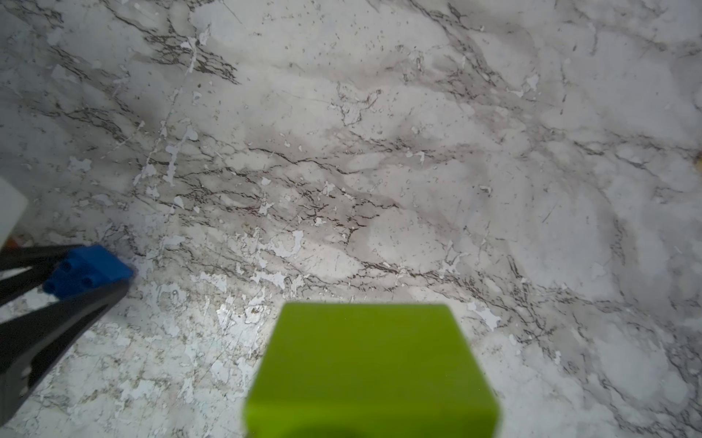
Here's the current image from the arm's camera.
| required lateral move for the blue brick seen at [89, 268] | Left |
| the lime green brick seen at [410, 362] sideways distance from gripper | Right by 12 mm |
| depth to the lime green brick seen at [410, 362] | 51 mm |
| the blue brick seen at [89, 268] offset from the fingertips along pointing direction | 68 mm |
